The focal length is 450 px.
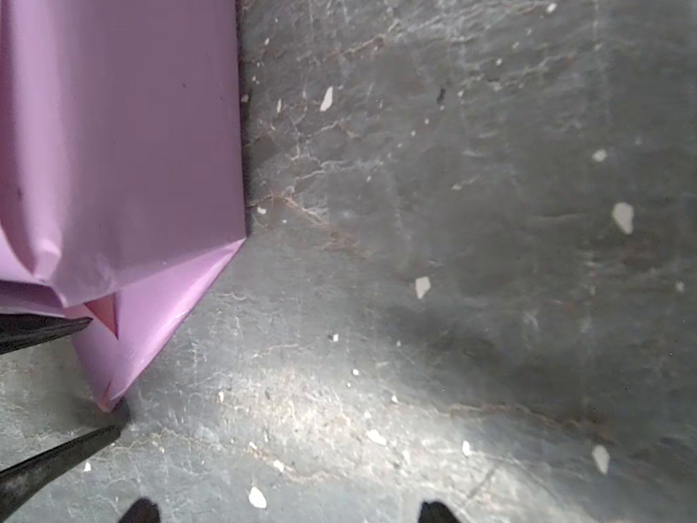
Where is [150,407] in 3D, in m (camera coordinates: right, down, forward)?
(-0.085, 0.058, 0.180)

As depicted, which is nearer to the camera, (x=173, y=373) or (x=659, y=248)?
(x=659, y=248)

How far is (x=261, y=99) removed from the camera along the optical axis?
0.494 ft

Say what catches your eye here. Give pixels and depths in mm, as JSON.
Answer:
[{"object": "dark floor", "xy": [579, 279], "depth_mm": 121}]

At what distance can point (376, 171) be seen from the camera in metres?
0.138

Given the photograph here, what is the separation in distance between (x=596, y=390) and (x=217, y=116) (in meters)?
0.128

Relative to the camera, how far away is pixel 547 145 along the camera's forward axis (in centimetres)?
12.1

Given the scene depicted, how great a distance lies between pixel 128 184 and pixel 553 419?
122mm

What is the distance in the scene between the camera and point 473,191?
12.8 centimetres

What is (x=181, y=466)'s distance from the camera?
0.577 feet

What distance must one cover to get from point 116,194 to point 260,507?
121mm

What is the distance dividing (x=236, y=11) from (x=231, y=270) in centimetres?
8.5

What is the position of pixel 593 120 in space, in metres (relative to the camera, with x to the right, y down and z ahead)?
(0.058, -0.032, 0.117)

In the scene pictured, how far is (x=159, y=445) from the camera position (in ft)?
0.591

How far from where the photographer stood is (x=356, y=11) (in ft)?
0.448

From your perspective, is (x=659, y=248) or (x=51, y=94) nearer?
(x=51, y=94)

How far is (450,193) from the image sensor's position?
130 millimetres
